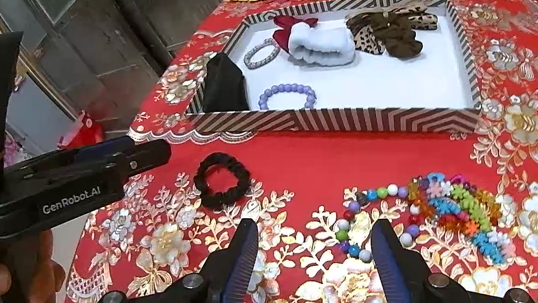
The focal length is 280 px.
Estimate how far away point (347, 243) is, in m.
0.219
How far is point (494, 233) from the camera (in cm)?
17.6
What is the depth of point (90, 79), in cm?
145.7
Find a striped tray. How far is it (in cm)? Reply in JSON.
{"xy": [308, 120], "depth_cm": 27.9}
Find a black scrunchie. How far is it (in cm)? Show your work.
Position in the image: (212, 201)
Opposite edges: (201, 200), (239, 162)
Apparent size = √((239 − 201)² + (200 − 162)²) = 54 px
Physical size ≈ 5.8 cm
Depth = focal length × physical size / apparent size = 280 × 5.8 / 54 = 30.1 cm
